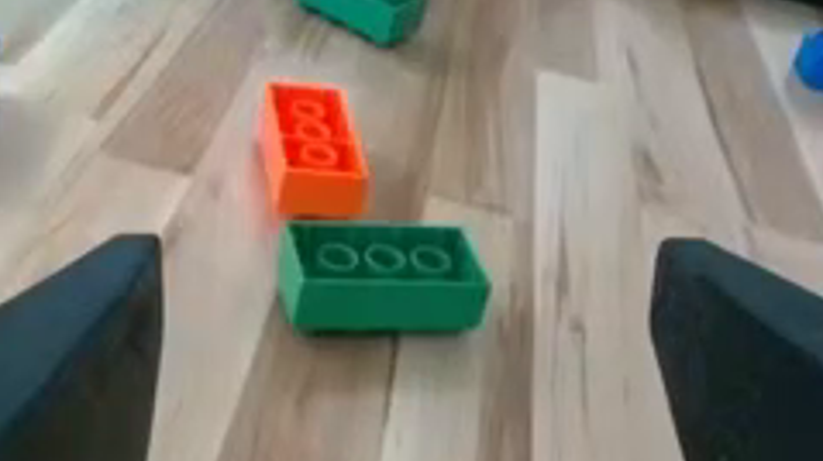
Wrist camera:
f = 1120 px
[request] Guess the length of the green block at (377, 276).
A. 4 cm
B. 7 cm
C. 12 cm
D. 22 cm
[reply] B. 7 cm
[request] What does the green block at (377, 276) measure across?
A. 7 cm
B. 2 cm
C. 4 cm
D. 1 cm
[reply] C. 4 cm
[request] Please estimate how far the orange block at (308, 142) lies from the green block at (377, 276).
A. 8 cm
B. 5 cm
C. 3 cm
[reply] A. 8 cm
